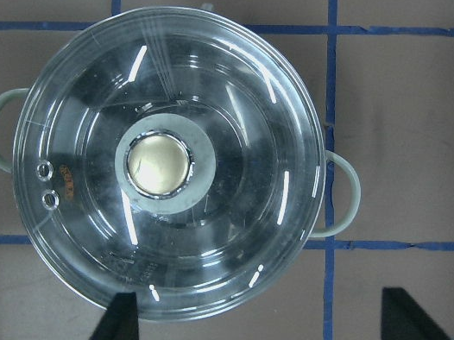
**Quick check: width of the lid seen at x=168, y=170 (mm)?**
Roughly 237 mm

